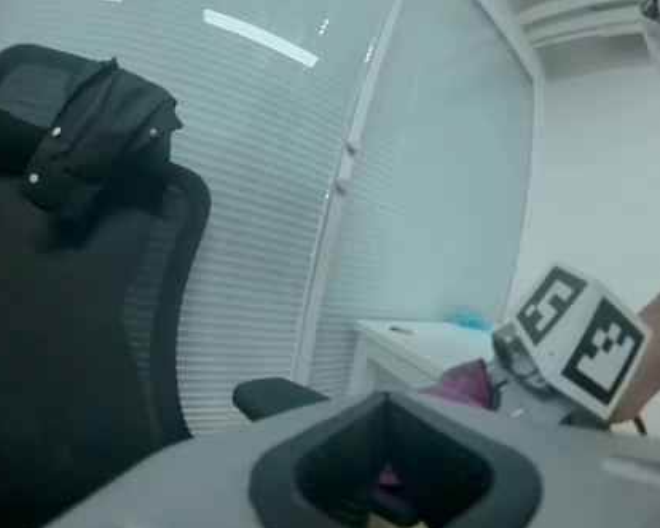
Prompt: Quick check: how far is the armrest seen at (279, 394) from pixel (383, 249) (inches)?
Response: 20.2 inches.

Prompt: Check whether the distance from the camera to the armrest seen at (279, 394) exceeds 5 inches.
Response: Yep.

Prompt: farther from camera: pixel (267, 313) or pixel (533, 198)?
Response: Pixel (533, 198).

